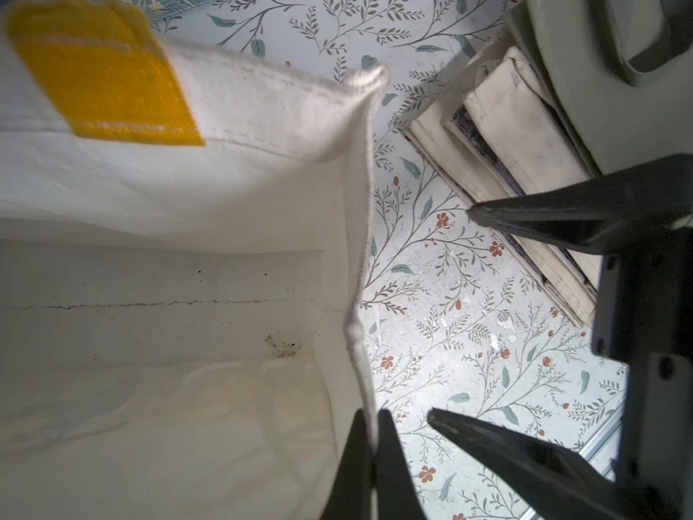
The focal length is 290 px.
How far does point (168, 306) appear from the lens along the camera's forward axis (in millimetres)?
285

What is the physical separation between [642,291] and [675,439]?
56 mm

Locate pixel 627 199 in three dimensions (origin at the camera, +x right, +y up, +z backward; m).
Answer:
(0.108, 0.022, -0.102)

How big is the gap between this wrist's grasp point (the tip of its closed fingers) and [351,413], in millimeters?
101

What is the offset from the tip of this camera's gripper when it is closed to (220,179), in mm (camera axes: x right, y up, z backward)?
(-55, 78, -19)

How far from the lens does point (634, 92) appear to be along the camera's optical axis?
29.9cm

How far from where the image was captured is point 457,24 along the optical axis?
345mm

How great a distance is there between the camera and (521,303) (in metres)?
0.335

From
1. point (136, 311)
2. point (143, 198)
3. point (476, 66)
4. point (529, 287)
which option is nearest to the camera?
point (143, 198)

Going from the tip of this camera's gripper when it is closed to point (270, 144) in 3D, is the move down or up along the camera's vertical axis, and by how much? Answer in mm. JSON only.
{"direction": "up", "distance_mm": 82}

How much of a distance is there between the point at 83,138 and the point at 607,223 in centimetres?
18.7

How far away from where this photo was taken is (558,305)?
1.096ft

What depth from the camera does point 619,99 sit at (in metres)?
0.296

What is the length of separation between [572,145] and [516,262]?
0.445 feet

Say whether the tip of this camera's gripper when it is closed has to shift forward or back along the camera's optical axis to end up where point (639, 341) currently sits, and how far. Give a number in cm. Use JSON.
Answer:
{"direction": "forward", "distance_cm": 1.9}

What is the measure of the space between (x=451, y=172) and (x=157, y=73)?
29.8cm

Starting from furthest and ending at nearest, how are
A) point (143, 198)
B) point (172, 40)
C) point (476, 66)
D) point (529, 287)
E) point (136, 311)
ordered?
point (529, 287), point (476, 66), point (136, 311), point (143, 198), point (172, 40)

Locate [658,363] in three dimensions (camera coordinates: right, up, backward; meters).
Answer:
(0.120, -0.037, -0.101)

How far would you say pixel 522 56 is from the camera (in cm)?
28.9

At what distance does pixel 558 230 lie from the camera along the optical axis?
0.139 metres

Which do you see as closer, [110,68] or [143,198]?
[110,68]

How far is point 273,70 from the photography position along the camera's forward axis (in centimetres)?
7.5

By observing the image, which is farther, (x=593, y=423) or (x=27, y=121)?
(x=593, y=423)

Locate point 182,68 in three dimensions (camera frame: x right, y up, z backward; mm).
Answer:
(-40, 45, -76)

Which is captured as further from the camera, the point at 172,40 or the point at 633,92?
the point at 633,92

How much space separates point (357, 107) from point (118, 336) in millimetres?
303

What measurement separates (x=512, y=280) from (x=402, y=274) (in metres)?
0.138
